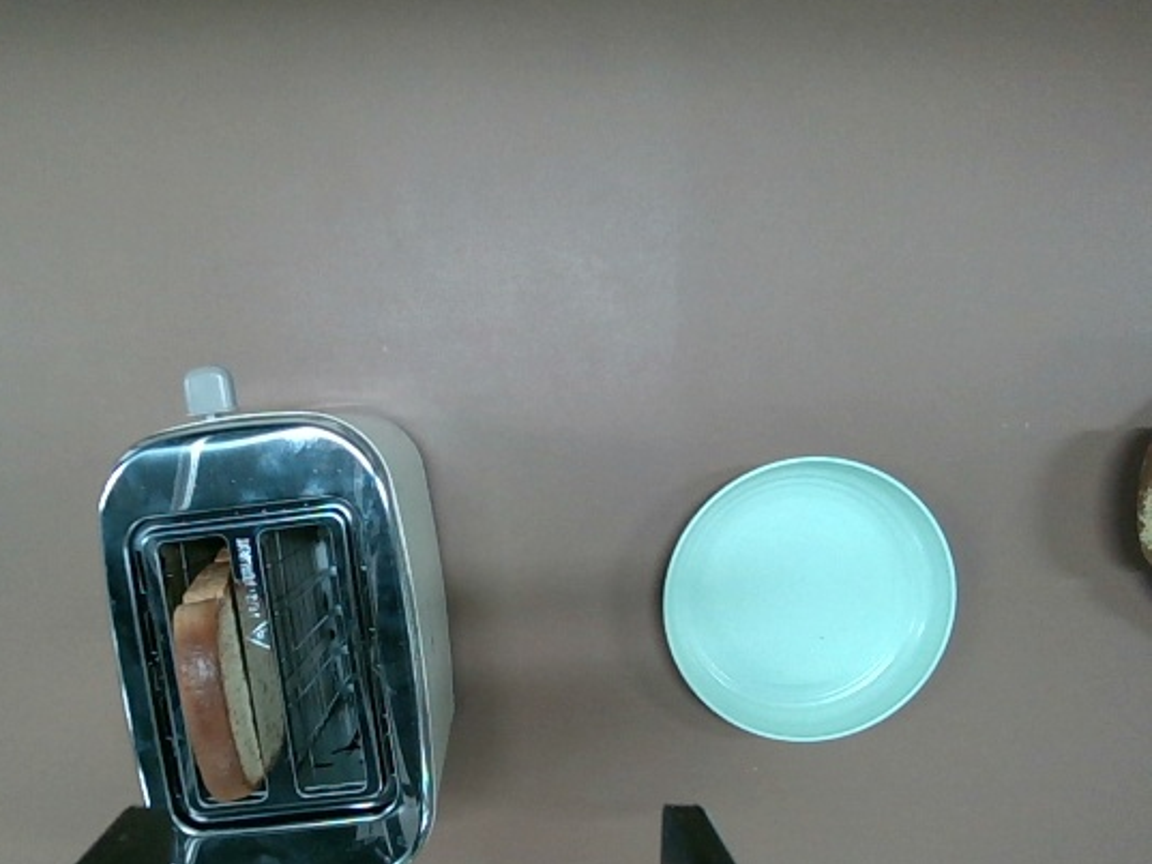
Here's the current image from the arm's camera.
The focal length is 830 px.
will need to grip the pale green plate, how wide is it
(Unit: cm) ~19.9cm
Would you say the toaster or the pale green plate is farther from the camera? The pale green plate
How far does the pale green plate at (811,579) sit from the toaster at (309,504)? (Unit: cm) ~36.5cm
